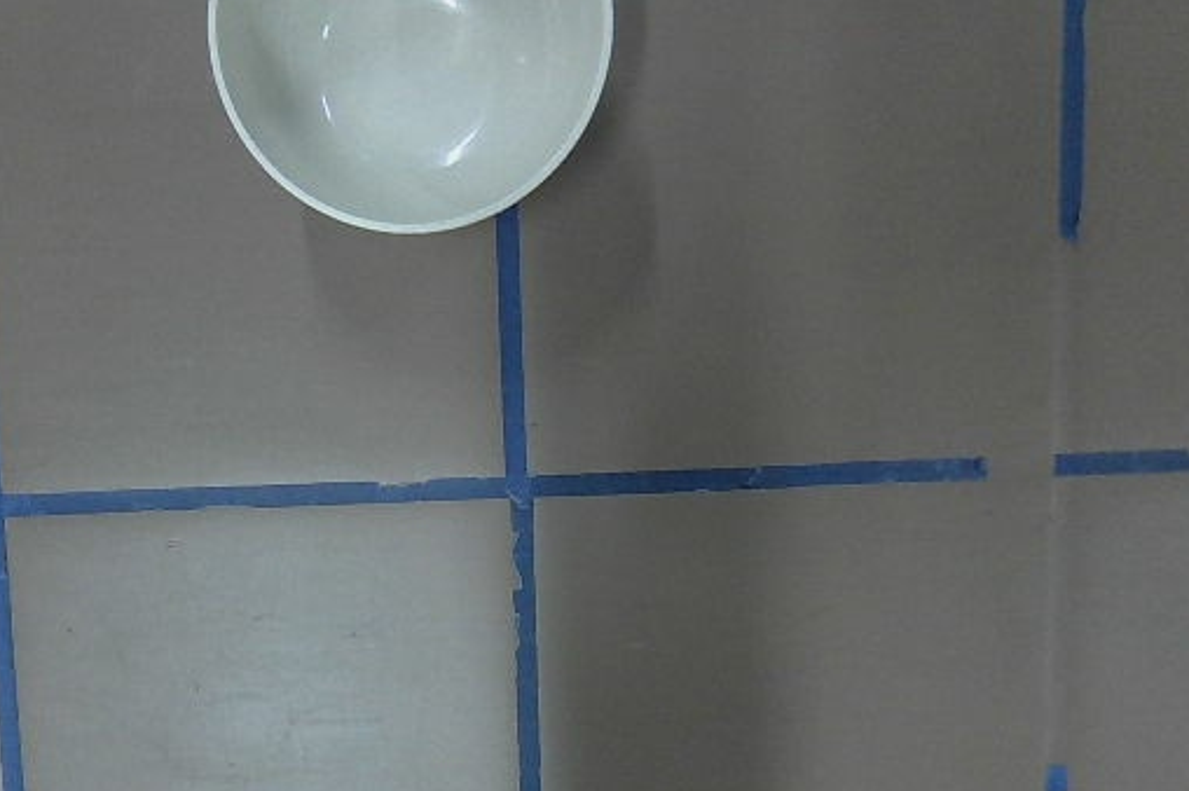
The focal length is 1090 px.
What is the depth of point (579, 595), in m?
0.487
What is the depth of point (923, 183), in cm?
46.6
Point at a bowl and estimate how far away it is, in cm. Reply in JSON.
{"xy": [408, 104], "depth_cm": 46.9}
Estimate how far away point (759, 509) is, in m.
0.481
